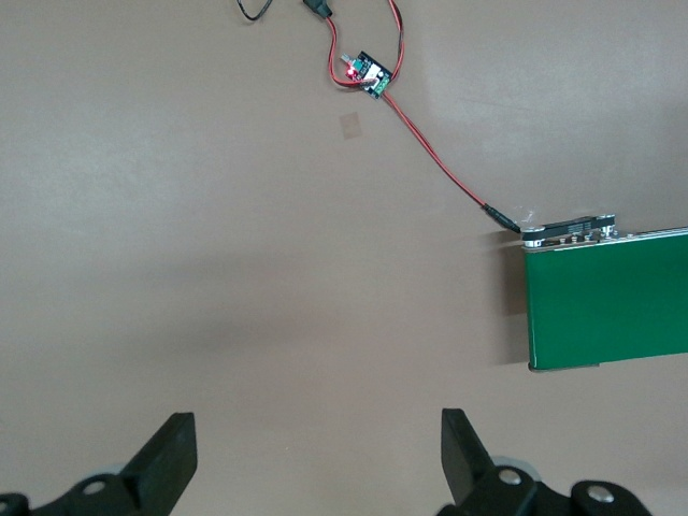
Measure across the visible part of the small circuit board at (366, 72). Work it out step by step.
Real size ≈ 6.4 cm
Opposite edges: (344, 55), (385, 87)
Size in the image = sqrt((385 - 344)^2 + (87 - 55)^2) = 52 px
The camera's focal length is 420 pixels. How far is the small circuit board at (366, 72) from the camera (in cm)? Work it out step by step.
Distance = focal length * real size / size in the image = 420 * 6.4 / 52 = 51.7 cm
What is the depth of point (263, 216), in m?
0.553
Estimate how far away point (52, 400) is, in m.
0.616
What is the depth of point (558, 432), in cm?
60.4
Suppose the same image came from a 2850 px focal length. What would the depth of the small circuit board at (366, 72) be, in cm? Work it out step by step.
Distance = focal length * real size / size in the image = 2850 * 6.4 / 52 = 350.8 cm
